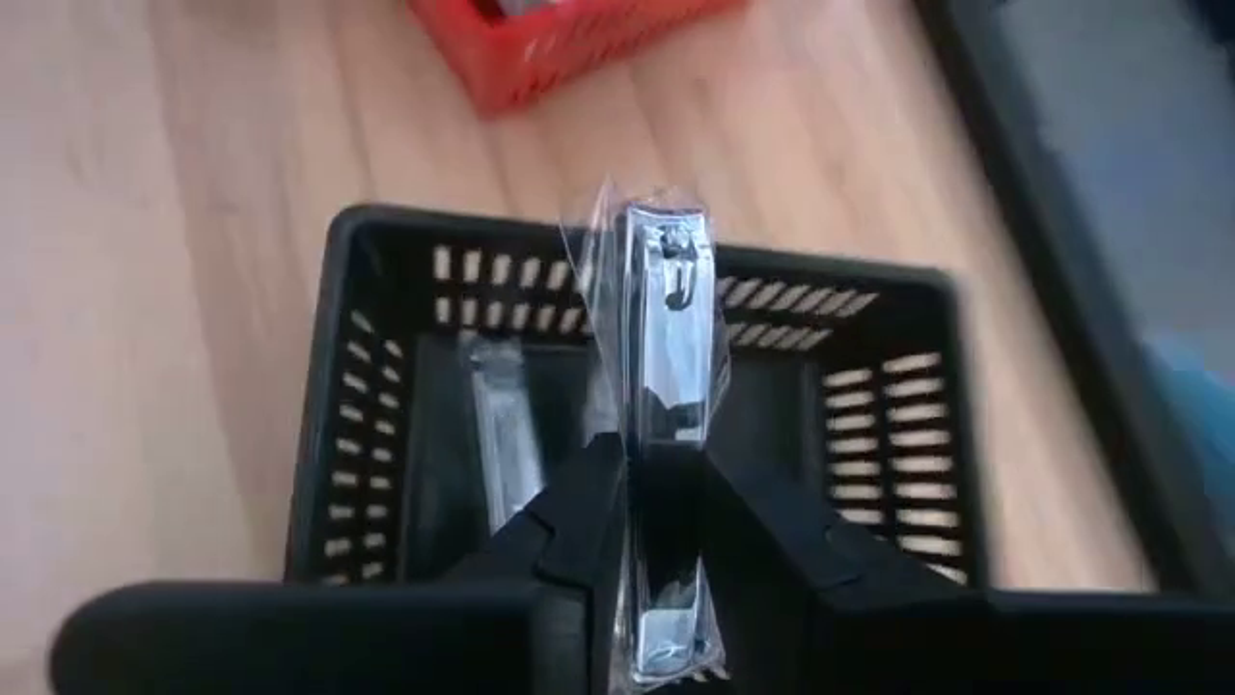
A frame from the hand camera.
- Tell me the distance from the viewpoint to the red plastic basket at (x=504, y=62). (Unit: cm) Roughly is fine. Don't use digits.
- Seventeen centimetres.
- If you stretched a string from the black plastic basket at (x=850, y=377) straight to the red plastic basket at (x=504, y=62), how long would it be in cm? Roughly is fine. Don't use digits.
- Thirteen centimetres.
